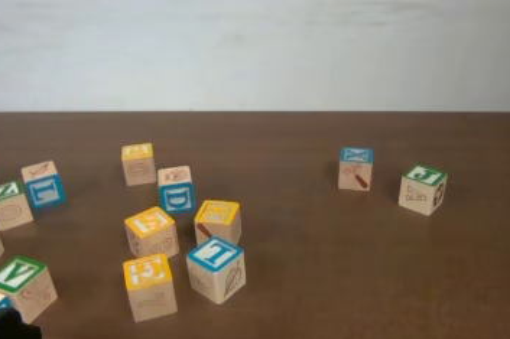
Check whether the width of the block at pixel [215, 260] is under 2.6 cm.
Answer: No
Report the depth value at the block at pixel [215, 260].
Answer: 0.325 m
